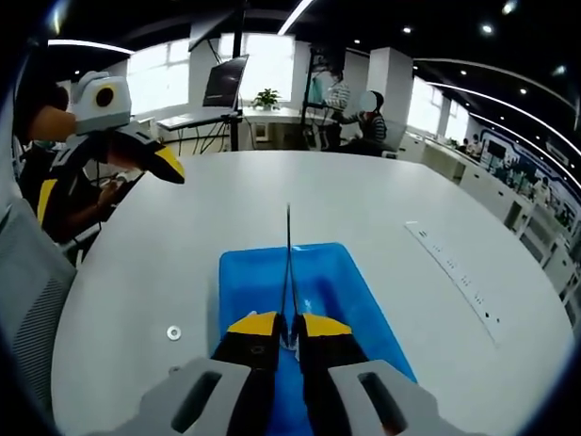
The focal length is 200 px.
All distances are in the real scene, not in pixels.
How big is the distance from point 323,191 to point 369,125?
1.811 meters

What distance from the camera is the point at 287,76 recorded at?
3409 millimetres

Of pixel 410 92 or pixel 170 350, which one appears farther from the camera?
pixel 410 92

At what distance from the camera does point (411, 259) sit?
10.19 inches

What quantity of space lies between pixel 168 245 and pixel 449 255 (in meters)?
0.462

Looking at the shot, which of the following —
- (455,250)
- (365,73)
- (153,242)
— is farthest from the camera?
(365,73)

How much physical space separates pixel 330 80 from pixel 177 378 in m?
2.015

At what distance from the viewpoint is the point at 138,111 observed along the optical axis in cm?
295.3

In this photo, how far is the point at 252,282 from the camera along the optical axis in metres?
0.189

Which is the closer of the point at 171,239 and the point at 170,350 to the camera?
the point at 170,350

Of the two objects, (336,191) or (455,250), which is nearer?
(455,250)

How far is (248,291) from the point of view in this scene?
19.0 cm

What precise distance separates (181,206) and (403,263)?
380mm

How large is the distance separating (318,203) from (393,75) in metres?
4.322

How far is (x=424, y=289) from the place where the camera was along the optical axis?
0.211 metres

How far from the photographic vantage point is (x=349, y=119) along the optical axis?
195.1 cm

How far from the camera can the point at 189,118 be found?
599 mm

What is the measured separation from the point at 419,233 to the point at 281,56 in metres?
4.419

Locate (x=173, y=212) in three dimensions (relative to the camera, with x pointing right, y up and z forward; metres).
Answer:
(-0.205, 0.011, 0.307)

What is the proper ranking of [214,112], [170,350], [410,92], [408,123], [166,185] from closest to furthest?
[170,350] → [166,185] → [214,112] → [410,92] → [408,123]

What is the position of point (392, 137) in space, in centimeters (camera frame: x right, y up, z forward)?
(109.0, 87.0, 181.9)

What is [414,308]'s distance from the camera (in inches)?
7.38

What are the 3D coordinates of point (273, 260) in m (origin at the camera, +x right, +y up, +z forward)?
(-0.016, -0.040, 0.185)
